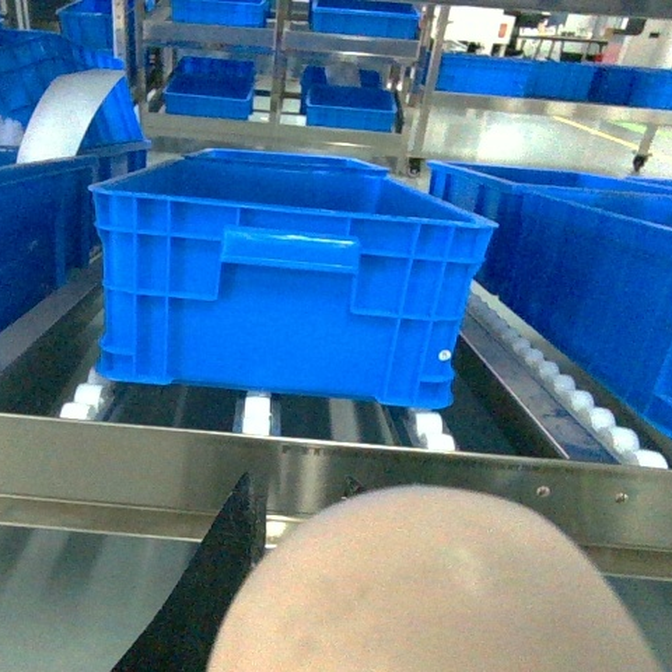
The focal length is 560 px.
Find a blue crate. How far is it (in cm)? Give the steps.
Location: (370, 259)
Edges: (103, 258), (467, 290)
Apparent size = √((467 − 103)² + (290 − 258)²) = 365 px
Actual size ≈ 29.1 cm
Depth = focal length × actual size / apparent size = 560 × 29.1 / 365 = 44.6 cm
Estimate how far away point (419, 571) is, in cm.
7.1
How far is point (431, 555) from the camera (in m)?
0.073
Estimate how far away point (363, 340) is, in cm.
47.2
